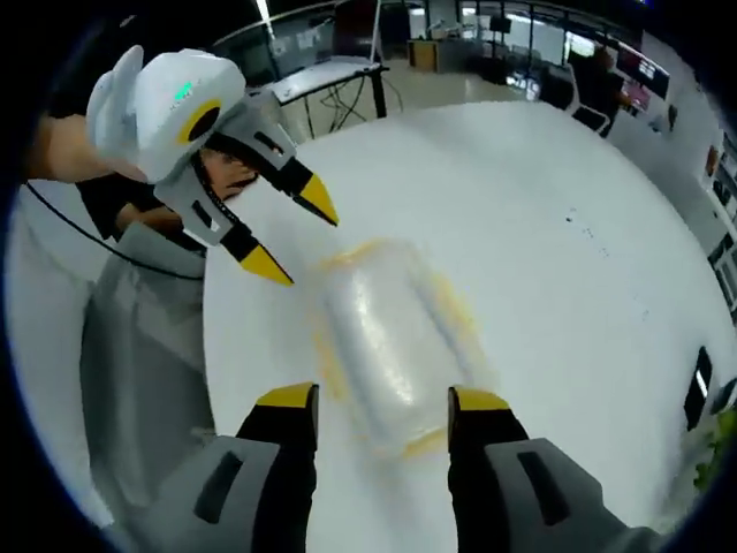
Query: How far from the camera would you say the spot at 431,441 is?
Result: The spot at 431,441 has a depth from the camera of 0.190 meters.
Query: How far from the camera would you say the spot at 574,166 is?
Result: The spot at 574,166 has a depth from the camera of 0.369 meters.
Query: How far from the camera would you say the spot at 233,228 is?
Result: The spot at 233,228 has a depth from the camera of 0.144 meters.
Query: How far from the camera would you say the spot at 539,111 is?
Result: The spot at 539,111 has a depth from the camera of 0.545 meters.
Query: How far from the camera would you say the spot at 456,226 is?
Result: The spot at 456,226 has a depth from the camera of 0.315 meters.
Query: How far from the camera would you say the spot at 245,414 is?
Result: The spot at 245,414 has a depth from the camera of 0.221 meters.
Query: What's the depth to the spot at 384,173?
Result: The z-distance from the camera to the spot at 384,173 is 0.398 meters.
